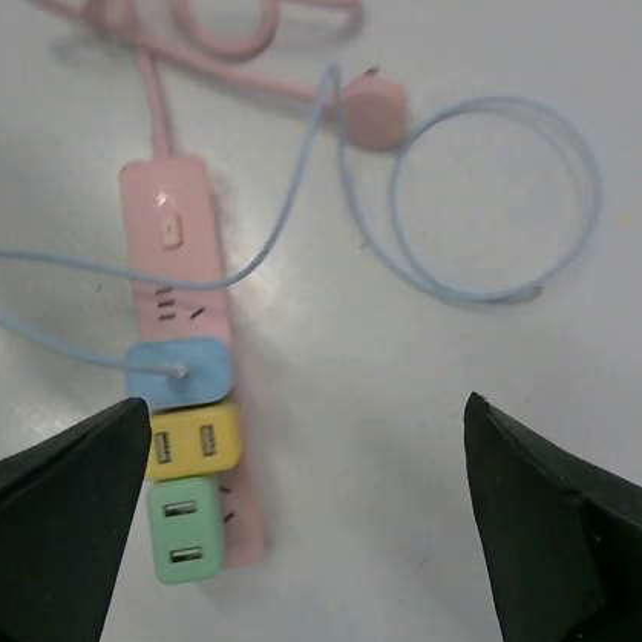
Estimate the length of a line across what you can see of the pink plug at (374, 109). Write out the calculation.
Real span ~ 3.5 cm
Endpoints: (343, 114), (410, 105)
Span in pixels = sqrt((410 - 343)**2 + (114 - 105)**2) = 68 px
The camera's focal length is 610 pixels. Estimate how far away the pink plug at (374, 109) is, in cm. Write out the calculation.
Distance = focal length * real span / span in pixels = 610 * 3.5 / 68 = 31.4 cm
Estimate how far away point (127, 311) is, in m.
0.308
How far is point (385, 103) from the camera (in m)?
0.306
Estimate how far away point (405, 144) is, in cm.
33.1
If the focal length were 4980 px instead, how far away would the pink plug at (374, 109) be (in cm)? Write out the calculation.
Distance = focal length * real span / span in pixels = 4980 * 3.5 / 68 = 256.3 cm
